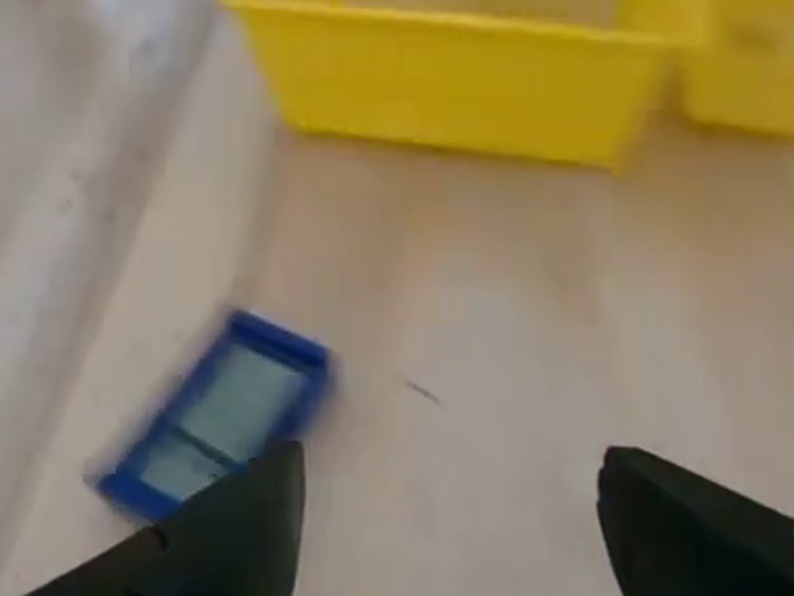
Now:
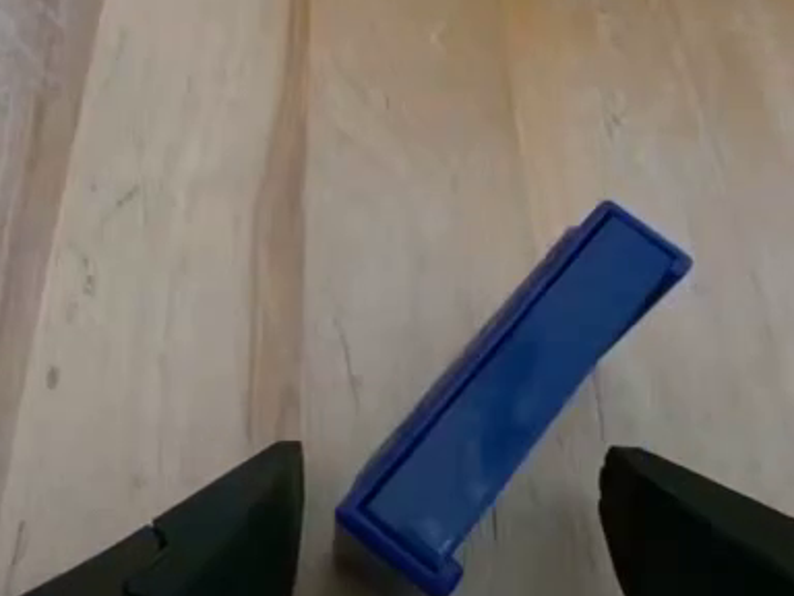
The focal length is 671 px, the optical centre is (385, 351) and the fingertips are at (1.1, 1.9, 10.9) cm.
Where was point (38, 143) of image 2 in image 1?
[86, 313]
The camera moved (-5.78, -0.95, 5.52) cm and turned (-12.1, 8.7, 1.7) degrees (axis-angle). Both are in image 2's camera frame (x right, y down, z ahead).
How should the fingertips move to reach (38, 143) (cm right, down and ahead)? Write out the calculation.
In image 1: (86, 313)
Lens distortion: small
With the camera's turn undone = (86, 313) rotated by (12.1, -8.7, -1.7) degrees = (-64, 169)
Disparity in x = -64 - 38 = -102 px
Pixels from centre = -64 - 385 = -449 px
Depth = (focal length · move right - pixels from centre · move ahead) / disparity = (671 · (-5.78) - (-449) · 5.52) / (-102) = (-3878.38 - (-2478.48)) / (-102) = -1399.9 / (-102) = 13.7 cm
Right of the camera = (x - centre x) · depth / focal length = (38 - 385) · 13.7 / 671 = -7.1 cm
Down from the camera = (y - centre y) · depth / focal length = (143 - 351) · 13.7 / 671 = -4.2 cm
From the fingertips = (right, down, depth) - fingertips = (-7.1, -4.2, 13.7) - (1.1, 1.9, 10.9) = (-8.2, -6.1, 2.8) cm
Between the fingers? no
